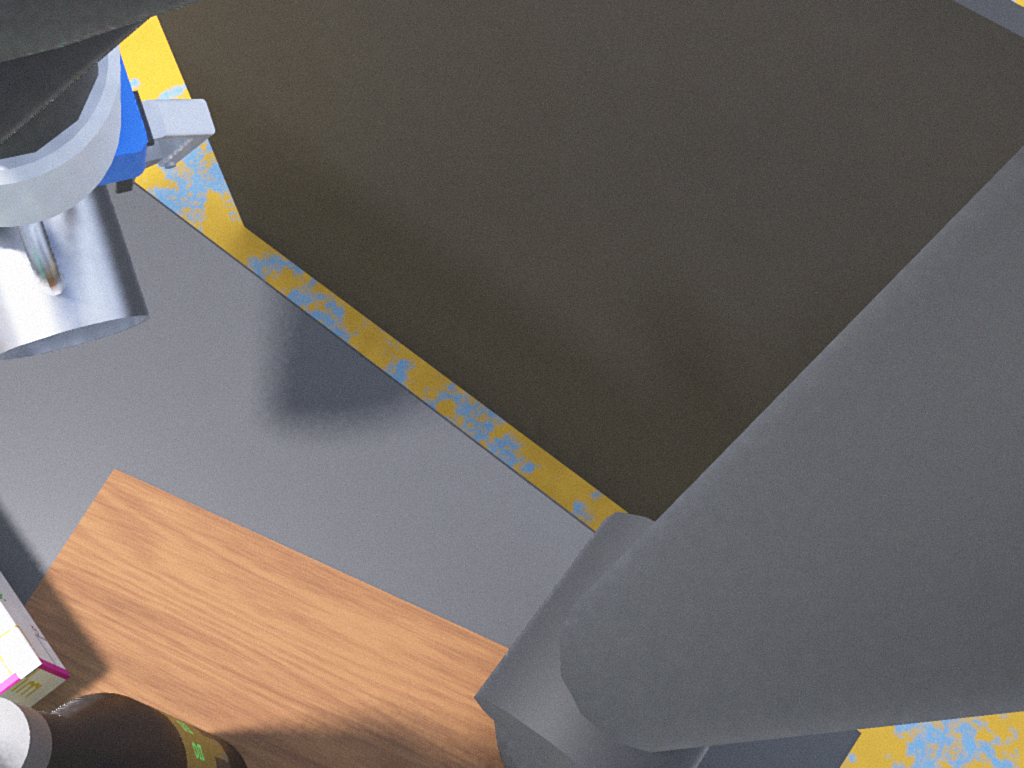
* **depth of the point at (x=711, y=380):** 1080mm
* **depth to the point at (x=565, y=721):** 351mm
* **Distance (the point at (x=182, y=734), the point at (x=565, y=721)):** 178mm
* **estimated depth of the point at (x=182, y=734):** 432mm
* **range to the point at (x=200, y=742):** 456mm
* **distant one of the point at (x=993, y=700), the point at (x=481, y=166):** the point at (x=481, y=166)
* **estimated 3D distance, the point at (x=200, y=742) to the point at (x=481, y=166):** 727mm
